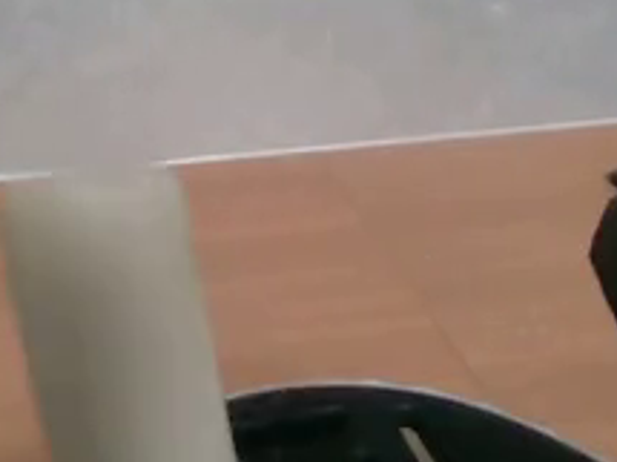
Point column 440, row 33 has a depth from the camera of 66.7 centimetres.
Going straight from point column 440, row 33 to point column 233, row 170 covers 17.1 centimetres.
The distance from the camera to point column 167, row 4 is 63.0 centimetres.
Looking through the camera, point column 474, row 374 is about 52.9 centimetres away.
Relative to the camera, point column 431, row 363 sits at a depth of 53.6 centimetres.
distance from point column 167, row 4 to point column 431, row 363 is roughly 29.5 centimetres
